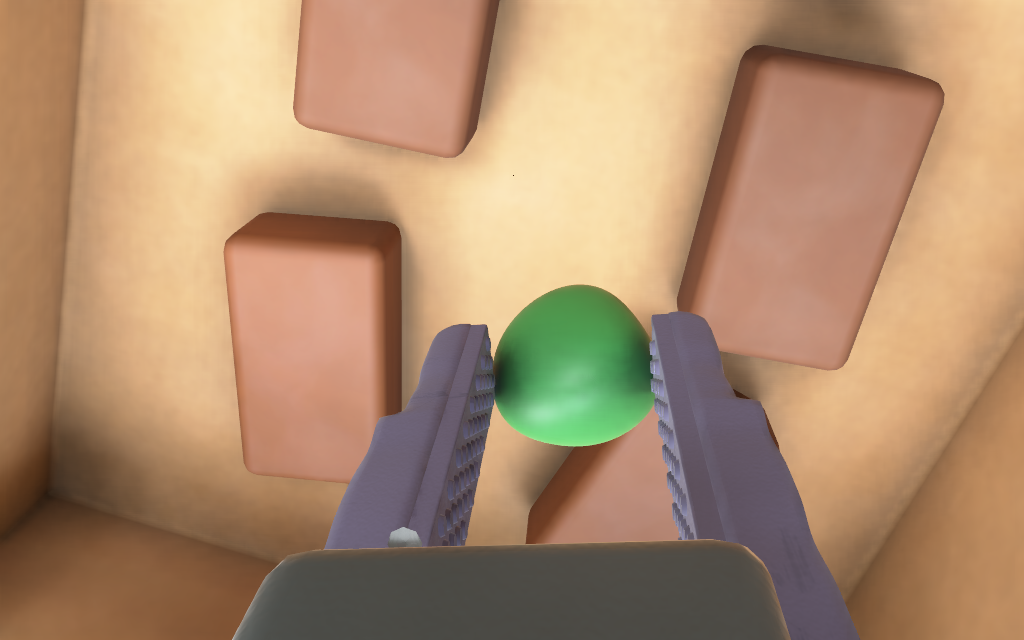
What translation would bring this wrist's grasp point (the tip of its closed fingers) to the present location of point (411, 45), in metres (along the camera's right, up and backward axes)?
(-0.052, 0.116, -0.151)

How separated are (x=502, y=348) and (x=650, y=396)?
3.3cm

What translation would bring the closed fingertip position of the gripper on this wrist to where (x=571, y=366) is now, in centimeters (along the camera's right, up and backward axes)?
(-0.1, -0.2, 1.0)

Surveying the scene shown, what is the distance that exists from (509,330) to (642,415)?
0.110 ft

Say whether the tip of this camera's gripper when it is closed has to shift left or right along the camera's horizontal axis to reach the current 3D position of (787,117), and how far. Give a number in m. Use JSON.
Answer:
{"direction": "right", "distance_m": 0.097}

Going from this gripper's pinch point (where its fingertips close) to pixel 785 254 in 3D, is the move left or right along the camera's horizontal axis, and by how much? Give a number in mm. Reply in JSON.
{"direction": "right", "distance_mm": 103}

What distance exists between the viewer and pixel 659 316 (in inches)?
6.33

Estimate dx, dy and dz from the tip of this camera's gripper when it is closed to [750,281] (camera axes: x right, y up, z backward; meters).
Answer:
(0.090, 0.024, -0.178)

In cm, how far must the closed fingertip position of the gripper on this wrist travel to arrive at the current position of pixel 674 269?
24.4

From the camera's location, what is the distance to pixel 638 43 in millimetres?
359

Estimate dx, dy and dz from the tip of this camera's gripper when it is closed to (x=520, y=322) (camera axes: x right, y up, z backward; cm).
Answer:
(-1.1, 0.7, -0.3)

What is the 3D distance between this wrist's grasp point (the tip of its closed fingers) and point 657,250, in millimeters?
240

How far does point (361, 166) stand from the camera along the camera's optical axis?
1.285 feet

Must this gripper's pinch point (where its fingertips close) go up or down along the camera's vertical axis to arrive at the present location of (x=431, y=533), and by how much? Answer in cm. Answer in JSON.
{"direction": "down", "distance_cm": 2.0}

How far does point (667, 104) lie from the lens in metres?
0.368

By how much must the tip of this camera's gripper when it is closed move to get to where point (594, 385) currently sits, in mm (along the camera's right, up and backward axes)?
(4, -6, 10)

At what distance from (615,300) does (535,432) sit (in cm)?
3.3

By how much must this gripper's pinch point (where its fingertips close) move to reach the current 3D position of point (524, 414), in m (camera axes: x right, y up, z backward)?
(-0.010, -0.012, 0.005)

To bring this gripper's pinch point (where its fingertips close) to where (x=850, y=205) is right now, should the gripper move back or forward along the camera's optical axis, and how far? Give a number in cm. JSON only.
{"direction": "forward", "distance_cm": 16.2}

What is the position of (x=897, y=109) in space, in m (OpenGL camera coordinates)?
(0.150, 0.082, -0.313)
